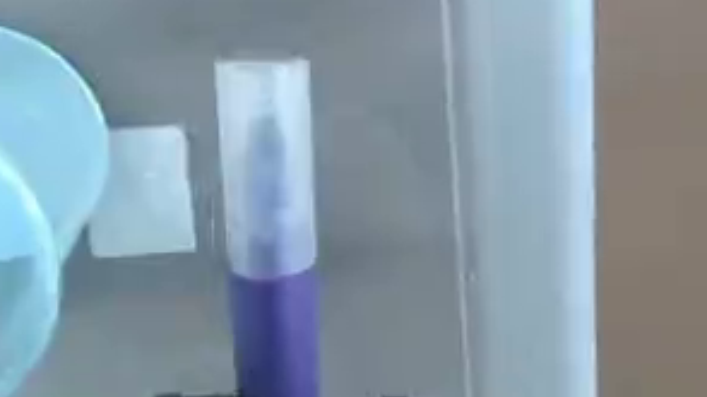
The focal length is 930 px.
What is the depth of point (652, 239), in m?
0.335
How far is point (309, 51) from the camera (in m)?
0.303
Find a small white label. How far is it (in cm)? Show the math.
Position in the image: (145, 196)
Opposite edges: (135, 129), (144, 256)
Apparent size = √((144 − 135)² + (256 − 129)²) = 127 px
Actual size ≈ 4.5 cm
Distance from the camera = focal length × actual size ÷ apparent size = 930 × 4.5 ÷ 127 = 33.0 cm
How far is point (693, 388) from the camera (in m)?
0.356
